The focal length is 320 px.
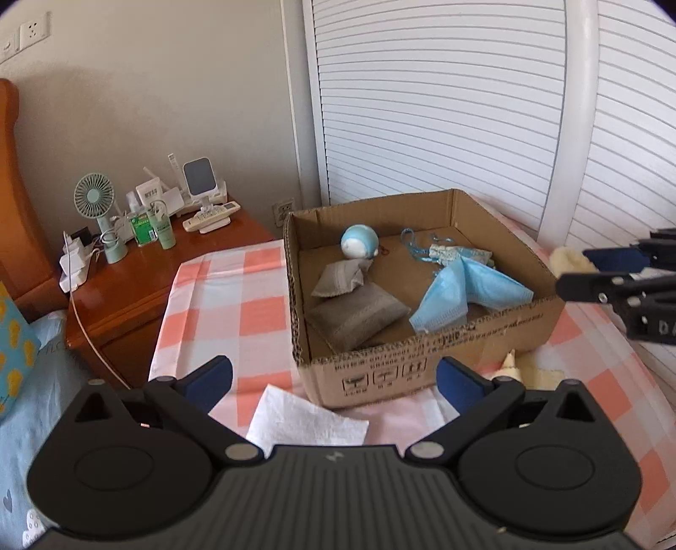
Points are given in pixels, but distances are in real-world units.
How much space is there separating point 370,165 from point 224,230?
1.355 feet

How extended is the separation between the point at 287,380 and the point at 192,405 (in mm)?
224

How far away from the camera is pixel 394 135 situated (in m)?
0.67

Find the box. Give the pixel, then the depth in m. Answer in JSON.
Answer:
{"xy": [423, 372], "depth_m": 0.245}

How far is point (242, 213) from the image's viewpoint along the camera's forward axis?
2.276ft

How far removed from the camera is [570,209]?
1.207 feet

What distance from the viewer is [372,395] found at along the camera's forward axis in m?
0.25

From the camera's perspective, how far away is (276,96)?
819mm

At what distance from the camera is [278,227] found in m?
1.08

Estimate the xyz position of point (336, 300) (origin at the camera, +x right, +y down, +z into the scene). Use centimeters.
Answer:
(0.1, 1.8, 32.0)

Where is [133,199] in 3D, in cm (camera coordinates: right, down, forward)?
(-43.5, -18.0, 56.3)

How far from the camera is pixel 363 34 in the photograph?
22.54 inches

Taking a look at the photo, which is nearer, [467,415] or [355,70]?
[467,415]

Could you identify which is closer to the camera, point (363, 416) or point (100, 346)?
point (363, 416)

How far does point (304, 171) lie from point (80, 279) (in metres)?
0.76

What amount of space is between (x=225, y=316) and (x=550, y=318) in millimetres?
351

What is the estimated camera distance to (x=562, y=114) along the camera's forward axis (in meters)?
0.31
